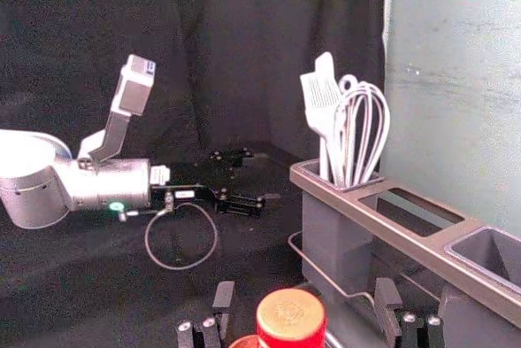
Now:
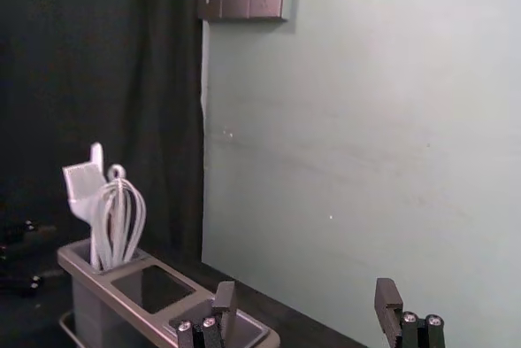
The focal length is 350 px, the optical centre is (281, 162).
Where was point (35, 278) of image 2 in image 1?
[259, 199]
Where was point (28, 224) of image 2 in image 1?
[245, 150]
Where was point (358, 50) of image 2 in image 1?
out of view
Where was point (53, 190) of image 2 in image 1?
[244, 132]
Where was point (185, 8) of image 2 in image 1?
out of view
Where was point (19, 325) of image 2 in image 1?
[240, 242]
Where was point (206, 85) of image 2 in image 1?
[388, 17]
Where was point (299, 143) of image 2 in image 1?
[513, 73]
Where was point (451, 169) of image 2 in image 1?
out of view
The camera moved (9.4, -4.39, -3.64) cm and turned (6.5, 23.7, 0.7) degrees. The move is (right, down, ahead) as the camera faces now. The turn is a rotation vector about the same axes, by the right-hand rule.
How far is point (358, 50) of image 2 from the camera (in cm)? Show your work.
Same point in image 1: out of view, so can't triangulate
Estimated depth: about 72.1 cm
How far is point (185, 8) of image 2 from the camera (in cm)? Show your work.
Same point in image 1: out of view, so can't triangulate
Estimated depth: about 88.6 cm
